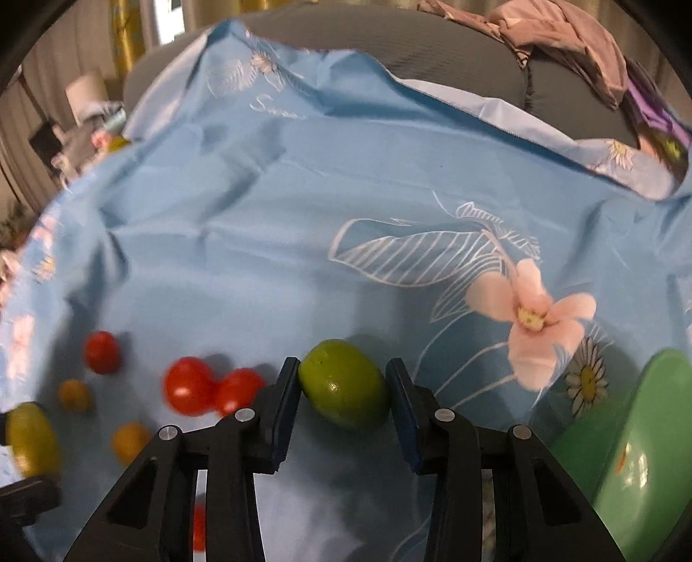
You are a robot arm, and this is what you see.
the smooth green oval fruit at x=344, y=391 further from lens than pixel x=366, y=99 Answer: No
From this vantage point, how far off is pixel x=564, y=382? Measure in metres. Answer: 0.121 m
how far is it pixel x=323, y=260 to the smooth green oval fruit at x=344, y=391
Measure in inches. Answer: 3.0 in
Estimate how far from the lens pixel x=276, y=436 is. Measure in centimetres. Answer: 7.1 cm
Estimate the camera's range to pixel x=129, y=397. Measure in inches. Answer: 4.7 in
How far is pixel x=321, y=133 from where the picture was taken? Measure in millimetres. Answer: 274 mm
